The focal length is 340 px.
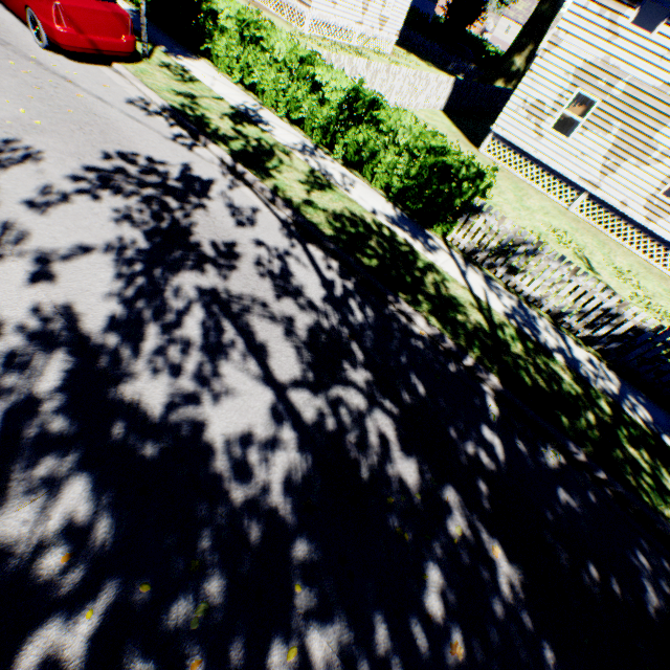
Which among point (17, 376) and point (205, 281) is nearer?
point (17, 376)

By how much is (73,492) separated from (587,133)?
19.1m

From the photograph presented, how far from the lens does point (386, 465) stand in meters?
4.22

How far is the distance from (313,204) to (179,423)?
5561mm

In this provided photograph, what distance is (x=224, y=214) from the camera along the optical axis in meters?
6.33

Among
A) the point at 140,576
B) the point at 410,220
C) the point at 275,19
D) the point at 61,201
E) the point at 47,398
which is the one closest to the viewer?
the point at 140,576

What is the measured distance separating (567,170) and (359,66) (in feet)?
32.3

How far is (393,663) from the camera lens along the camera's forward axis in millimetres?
3016

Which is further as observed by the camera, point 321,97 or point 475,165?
point 321,97

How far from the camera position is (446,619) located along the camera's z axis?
11.1 feet

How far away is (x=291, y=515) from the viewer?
11.4 feet

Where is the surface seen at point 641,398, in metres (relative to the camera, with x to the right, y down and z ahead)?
(6.50, 1.34, 7.11)

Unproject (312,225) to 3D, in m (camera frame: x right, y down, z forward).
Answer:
(-0.46, -2.26, 6.91)

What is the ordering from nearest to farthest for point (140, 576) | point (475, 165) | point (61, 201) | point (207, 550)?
point (140, 576), point (207, 550), point (61, 201), point (475, 165)

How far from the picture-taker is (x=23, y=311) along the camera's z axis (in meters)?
3.85

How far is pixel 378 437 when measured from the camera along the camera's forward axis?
175 inches

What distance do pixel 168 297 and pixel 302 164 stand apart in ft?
18.4

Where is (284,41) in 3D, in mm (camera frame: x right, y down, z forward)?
(-1362, -7875, 8984)

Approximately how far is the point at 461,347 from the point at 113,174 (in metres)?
6.93

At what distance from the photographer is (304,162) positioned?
8641 millimetres

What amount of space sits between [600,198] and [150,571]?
1881 centimetres

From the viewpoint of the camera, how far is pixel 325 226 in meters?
7.06
